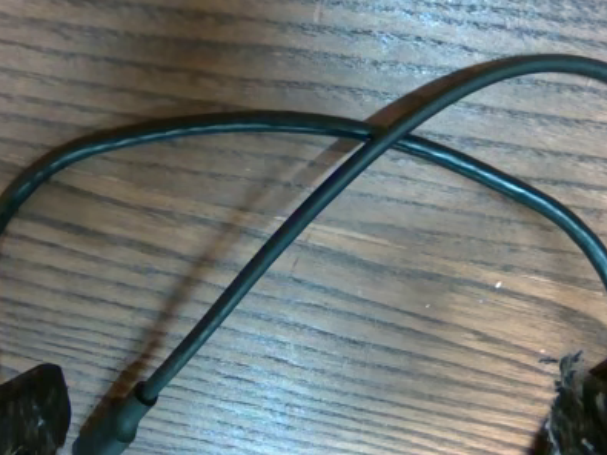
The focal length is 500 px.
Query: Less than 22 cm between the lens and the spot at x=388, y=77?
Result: Yes
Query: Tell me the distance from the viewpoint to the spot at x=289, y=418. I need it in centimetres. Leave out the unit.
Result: 14.1
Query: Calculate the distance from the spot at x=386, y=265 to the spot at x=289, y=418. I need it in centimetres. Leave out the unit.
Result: 5.3
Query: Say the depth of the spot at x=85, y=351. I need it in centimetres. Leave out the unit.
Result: 13.1
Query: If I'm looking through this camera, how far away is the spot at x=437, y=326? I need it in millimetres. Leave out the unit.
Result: 134
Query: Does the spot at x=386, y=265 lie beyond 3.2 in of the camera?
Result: Yes
